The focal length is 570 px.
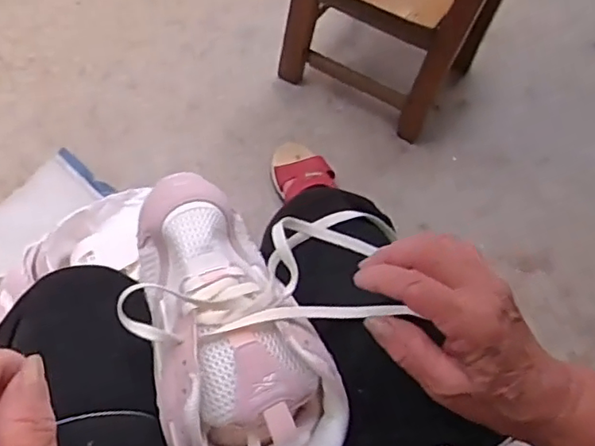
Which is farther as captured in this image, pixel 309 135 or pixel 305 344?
pixel 309 135

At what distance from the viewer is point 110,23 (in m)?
1.06

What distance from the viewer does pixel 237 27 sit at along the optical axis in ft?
3.44

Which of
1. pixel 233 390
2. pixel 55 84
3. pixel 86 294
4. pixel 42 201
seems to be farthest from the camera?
pixel 55 84

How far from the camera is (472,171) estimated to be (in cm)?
102.0

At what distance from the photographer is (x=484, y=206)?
101.3cm

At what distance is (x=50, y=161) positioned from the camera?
0.91 metres

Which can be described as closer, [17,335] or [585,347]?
[17,335]

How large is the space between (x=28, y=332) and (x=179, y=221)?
12.5 cm

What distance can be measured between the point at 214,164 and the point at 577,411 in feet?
2.33

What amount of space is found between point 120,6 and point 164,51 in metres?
0.16

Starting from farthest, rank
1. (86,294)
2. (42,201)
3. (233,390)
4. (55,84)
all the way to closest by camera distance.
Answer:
(55,84)
(42,201)
(86,294)
(233,390)

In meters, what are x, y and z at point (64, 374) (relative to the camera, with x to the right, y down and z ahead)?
(-0.147, 0.096, 0.357)

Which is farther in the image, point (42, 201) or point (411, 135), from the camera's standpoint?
point (411, 135)

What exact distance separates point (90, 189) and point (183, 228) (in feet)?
1.87

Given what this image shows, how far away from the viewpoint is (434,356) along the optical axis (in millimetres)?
321

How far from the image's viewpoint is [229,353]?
36.3cm

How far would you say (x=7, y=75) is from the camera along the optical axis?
971 mm

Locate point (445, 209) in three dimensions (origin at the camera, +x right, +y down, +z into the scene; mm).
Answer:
(249, -26, 994)

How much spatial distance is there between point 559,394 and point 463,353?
0.05 m

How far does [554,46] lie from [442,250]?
42.39 inches

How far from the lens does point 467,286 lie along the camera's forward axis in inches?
12.71

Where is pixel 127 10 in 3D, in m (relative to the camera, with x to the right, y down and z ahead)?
(-0.337, -0.420, 1.084)
